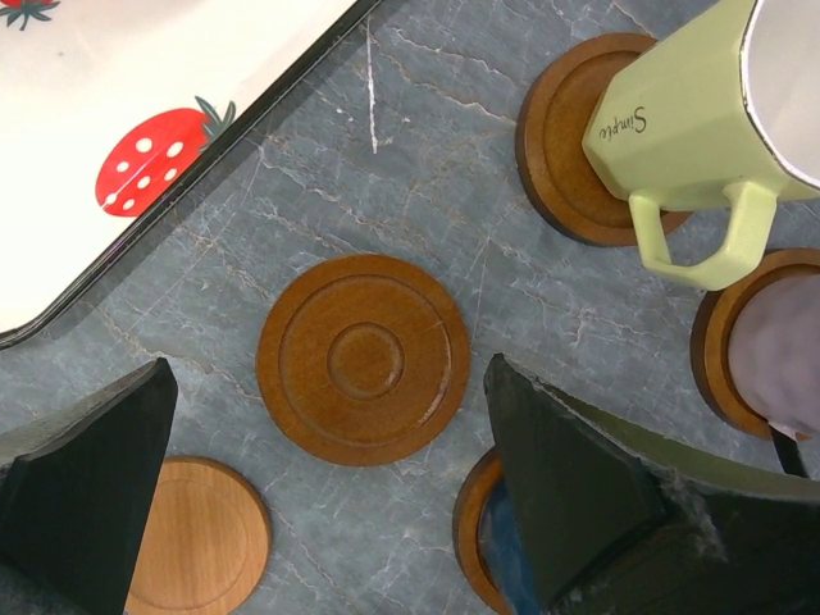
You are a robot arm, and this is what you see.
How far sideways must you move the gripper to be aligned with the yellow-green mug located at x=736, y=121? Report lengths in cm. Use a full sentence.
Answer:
The TCP must translate sideways to align with the yellow-green mug located at x=736, y=121, by 13.2 centimetres right.
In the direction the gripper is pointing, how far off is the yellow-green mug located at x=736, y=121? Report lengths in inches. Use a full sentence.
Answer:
The approach depth from the fingertips to the yellow-green mug located at x=736, y=121 is about 3.1 inches.
